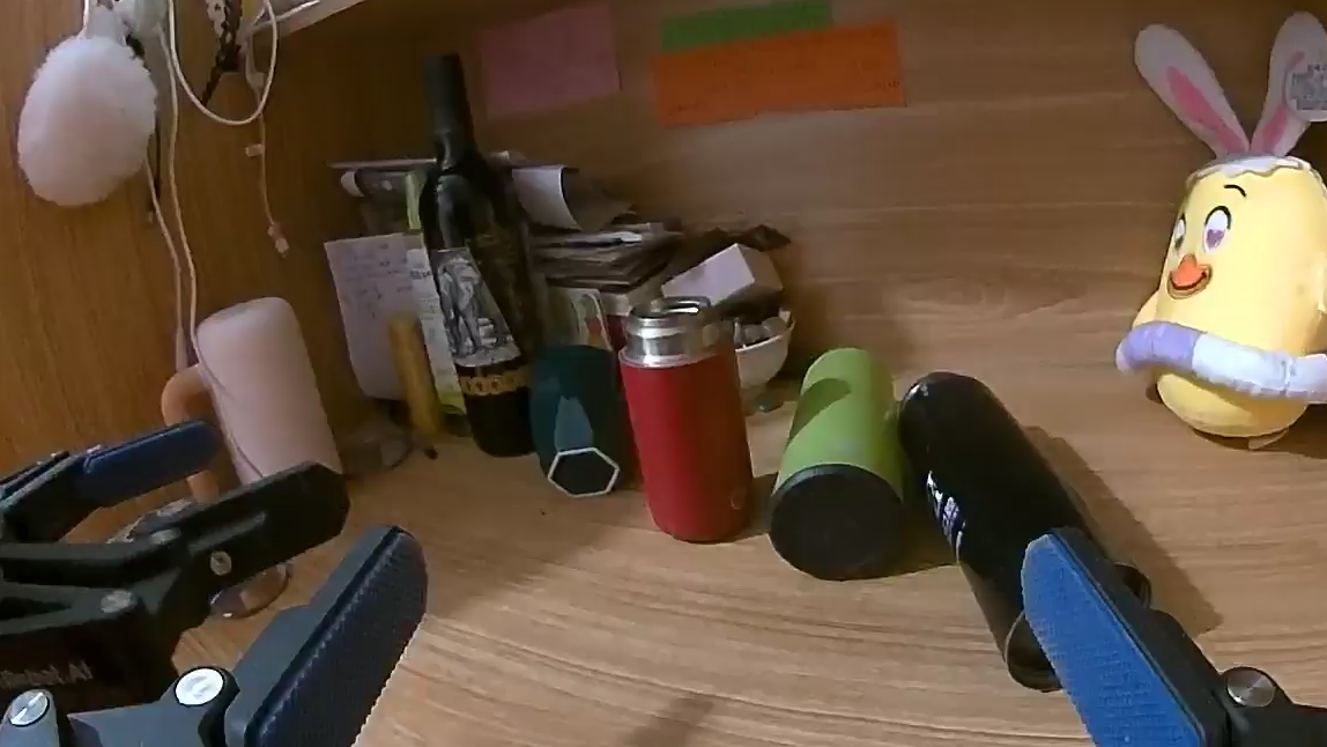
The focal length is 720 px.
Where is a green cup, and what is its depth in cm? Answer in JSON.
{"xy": [839, 488], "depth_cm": 32.1}
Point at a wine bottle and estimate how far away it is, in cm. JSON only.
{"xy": [467, 212], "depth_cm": 47.2}
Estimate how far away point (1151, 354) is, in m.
0.37
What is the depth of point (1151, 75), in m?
0.42
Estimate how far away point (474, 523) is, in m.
0.43
